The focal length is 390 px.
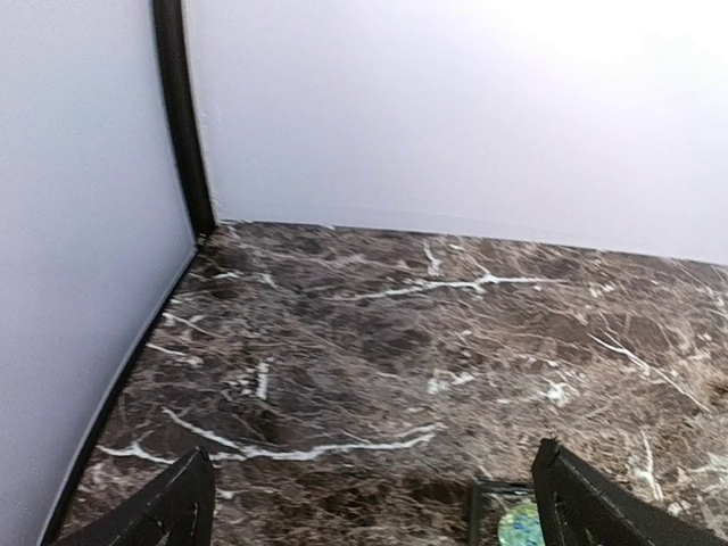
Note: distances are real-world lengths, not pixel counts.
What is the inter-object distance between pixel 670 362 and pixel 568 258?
19.4cm

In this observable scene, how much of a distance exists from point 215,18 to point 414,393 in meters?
0.451

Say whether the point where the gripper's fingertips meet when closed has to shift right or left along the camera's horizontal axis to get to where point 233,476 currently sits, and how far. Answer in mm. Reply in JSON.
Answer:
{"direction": "left", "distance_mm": 96}

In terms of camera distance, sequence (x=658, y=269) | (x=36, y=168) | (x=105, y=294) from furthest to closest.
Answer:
(x=658, y=269) > (x=105, y=294) > (x=36, y=168)

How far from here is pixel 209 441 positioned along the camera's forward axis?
0.276 metres

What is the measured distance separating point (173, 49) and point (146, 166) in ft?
0.465

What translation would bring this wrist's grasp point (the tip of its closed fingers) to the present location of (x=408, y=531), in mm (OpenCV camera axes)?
(32, 126, 135)

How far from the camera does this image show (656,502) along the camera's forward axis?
21.7 cm

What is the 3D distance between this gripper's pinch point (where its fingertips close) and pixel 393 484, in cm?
19.4

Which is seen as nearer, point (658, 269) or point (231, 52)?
point (231, 52)

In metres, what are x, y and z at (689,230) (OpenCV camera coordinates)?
(0.510, -0.062, 0.448)

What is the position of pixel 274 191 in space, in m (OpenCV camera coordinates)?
(-0.111, -0.105, 0.504)

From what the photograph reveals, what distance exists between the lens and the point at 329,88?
41.0 cm

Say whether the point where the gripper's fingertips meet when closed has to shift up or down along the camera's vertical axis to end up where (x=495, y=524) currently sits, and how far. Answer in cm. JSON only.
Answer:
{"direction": "down", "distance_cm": 12.1}

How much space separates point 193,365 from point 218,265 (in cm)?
15.0

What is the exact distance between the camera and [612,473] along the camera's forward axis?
0.245 m

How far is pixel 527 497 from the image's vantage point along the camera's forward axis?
0.232 meters

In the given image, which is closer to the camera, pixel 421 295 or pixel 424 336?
pixel 424 336

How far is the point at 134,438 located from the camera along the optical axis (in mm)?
270

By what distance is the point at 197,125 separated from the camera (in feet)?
1.477

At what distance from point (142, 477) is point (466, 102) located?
19.01 inches

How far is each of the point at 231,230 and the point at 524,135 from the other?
39.4cm

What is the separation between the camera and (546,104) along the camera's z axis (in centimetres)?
38.6

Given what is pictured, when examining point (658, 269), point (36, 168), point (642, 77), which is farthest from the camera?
point (658, 269)

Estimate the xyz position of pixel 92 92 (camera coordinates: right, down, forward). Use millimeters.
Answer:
(-234, -157, 264)

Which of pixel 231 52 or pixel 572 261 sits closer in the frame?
pixel 231 52

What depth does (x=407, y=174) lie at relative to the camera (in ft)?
1.524
